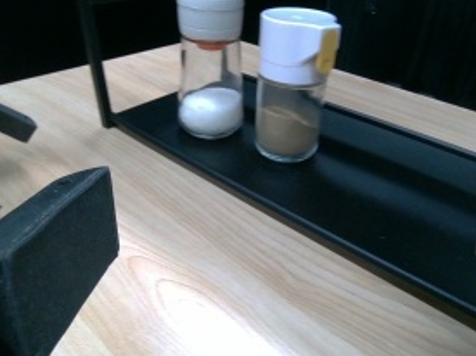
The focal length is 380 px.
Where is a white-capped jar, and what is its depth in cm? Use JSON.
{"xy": [210, 4], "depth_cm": 30.4}
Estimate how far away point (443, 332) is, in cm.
22.3
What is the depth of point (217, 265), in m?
0.257
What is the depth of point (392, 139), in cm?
39.8
